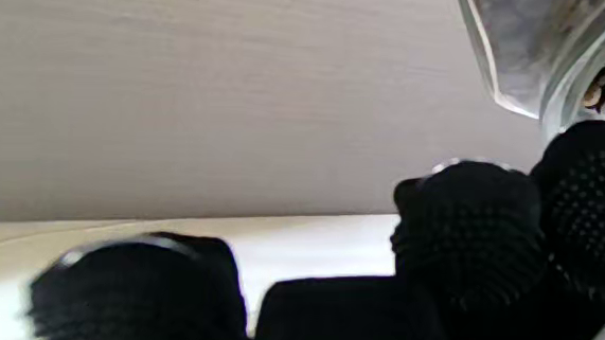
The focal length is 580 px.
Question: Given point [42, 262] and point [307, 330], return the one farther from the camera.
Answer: Point [42, 262].

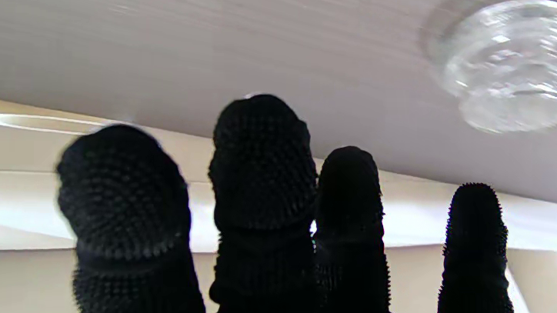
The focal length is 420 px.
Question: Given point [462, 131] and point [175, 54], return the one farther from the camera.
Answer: Point [462, 131].

